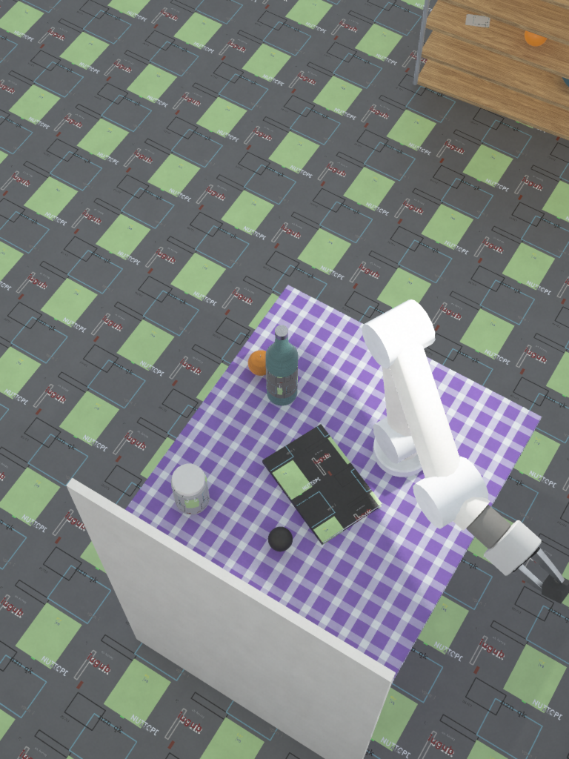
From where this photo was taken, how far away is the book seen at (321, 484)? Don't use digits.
two hundred sixty-three centimetres
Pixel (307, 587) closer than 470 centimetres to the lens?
yes
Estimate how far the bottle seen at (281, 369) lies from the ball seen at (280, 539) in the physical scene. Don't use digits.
thirty-nine centimetres
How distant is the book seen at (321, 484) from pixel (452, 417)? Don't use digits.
thirty-seven centimetres
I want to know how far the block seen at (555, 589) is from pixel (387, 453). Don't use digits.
fifty-five centimetres
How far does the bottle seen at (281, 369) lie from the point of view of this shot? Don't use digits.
two hundred fifty-eight centimetres
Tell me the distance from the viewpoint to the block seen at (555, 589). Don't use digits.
two hundred twenty-one centimetres
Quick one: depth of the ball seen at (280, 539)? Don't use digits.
two hundred fifty-three centimetres
